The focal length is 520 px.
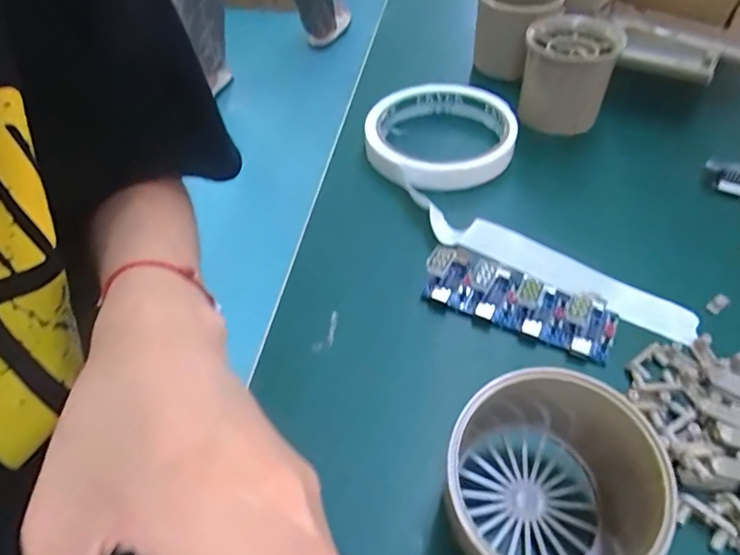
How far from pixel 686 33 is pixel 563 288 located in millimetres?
242

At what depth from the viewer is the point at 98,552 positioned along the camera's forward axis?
5.40 inches

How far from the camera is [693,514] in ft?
0.588

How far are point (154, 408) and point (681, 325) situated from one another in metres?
0.215

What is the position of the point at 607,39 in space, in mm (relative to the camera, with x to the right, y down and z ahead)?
(143, -143, 311)

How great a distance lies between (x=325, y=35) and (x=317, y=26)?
0.362 ft

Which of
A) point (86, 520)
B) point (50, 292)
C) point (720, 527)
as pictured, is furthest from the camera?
point (50, 292)

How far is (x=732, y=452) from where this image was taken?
0.186 meters

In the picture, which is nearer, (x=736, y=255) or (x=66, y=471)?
(x=66, y=471)

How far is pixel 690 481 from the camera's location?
0.185 metres

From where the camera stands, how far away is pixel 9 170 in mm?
201

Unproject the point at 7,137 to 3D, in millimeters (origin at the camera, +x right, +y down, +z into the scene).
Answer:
(-136, -52, 196)

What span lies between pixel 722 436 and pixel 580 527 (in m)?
0.065

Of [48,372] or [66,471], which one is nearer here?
[66,471]

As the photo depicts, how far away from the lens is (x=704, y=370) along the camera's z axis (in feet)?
0.688

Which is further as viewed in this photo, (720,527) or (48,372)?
(48,372)

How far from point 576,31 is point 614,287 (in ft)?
0.571

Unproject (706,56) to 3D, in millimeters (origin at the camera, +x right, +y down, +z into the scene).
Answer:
(218, -143, 335)

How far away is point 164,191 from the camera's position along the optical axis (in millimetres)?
307

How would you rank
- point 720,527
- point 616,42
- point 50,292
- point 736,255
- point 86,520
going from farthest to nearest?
point 736,255 > point 616,42 > point 50,292 > point 720,527 > point 86,520

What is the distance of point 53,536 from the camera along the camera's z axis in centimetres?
14.2

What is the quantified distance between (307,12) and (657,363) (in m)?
1.646

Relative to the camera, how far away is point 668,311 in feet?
0.757
